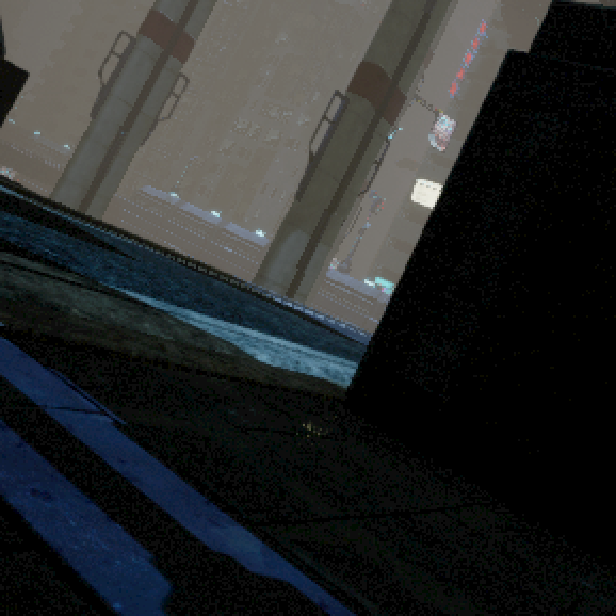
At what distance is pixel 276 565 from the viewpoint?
3.58ft

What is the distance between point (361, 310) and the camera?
2066 inches

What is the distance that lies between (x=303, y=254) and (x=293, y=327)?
15274mm

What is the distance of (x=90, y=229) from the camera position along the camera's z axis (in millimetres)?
6073

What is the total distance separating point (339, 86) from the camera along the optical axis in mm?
75390

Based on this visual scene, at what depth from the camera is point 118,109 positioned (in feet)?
86.2

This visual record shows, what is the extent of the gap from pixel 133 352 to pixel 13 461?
93 cm

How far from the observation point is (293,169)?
76.2 meters

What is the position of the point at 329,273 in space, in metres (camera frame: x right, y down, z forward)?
(1.85, -2.87, 54.13)

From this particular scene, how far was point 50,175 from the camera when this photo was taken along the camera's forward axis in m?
63.5

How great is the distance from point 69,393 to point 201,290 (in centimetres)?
370

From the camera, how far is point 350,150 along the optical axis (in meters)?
20.4

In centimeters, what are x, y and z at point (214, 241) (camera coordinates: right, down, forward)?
(-795, -603, 6097)

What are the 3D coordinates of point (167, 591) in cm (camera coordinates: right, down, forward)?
(-16, 34, 89)

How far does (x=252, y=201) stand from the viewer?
78.3 metres
